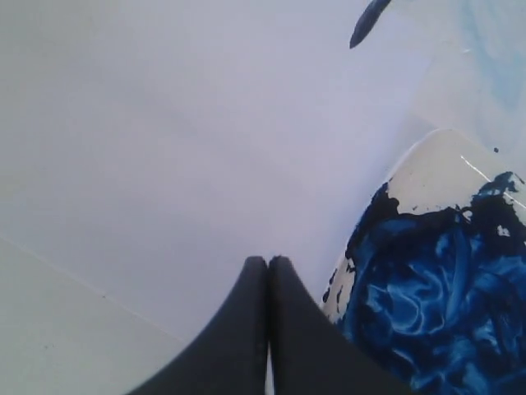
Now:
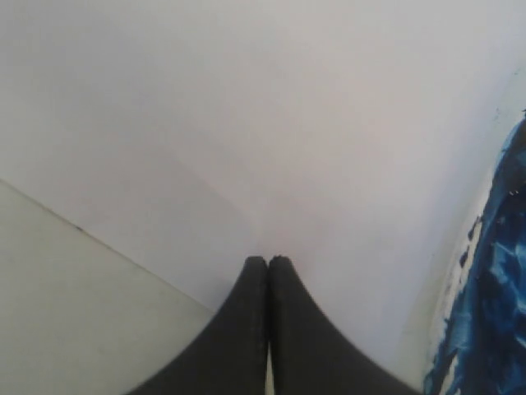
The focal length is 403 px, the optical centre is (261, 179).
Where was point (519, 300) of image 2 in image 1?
[394, 323]
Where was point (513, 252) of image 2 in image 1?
[385, 290]
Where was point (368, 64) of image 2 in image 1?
[271, 180]
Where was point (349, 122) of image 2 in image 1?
[260, 217]
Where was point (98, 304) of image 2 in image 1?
[112, 335]
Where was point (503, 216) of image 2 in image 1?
[375, 266]
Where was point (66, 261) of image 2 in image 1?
[95, 313]
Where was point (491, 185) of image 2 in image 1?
[347, 248]
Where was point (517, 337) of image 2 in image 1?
[394, 349]
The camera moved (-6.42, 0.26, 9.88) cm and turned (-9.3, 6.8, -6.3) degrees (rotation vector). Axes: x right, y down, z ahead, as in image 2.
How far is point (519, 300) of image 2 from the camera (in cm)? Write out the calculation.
Match in image 1: (394, 323)
Lens distortion: small
With the camera's turn undone = (394, 323) rotated by (9.3, -6.8, 6.3) degrees = (326, 260)
Disparity in x = 326 − 519 = -193 px
Pixels from centre = 326 − 261 = 65 px
Depth = (focal length × move right − pixels from centre × move ahead) ÷ disparity = (403 × (-6.42) − 65 × 9.88) ÷ (-193) = (-2587.26 − 642.2) ÷ (-193) = -3229.46 ÷ (-193) = 16.7 cm
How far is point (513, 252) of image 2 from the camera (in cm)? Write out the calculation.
Match in image 1: (385, 290)
Lens distortion: small
With the camera's turn undone = (385, 290) rotated by (9.3, -6.8, 6.3) degrees = (323, 230)
Disparity in x = 323 − 513 = -190 px
Pixels from centre = 323 − 261 = 62 px
Depth = (focal length × move right − pixels from centre × move ahead) ÷ disparity = (403 × (-6.42) − 62 × 9.88) ÷ (-190) = (-2587.26 − 612.56) ÷ (-190) = -3199.82 ÷ (-190) = 16.8 cm
